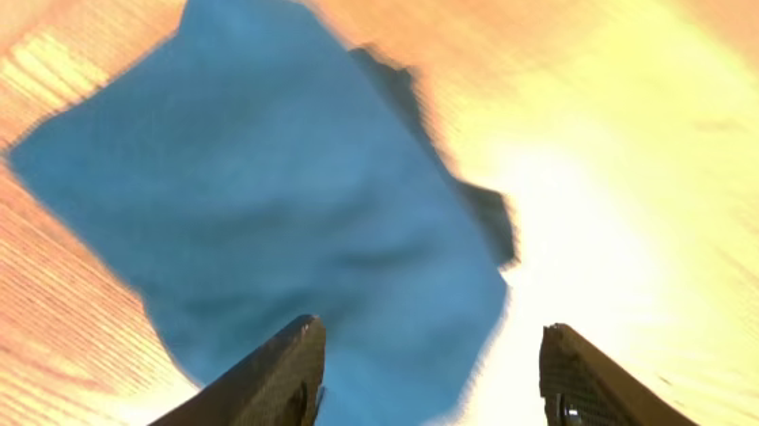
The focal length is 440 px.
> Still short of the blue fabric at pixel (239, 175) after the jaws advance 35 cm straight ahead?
no
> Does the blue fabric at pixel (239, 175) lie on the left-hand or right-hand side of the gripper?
left
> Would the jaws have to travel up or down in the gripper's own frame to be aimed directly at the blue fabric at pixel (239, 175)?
down
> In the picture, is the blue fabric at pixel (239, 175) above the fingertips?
yes
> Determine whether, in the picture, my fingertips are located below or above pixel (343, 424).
above
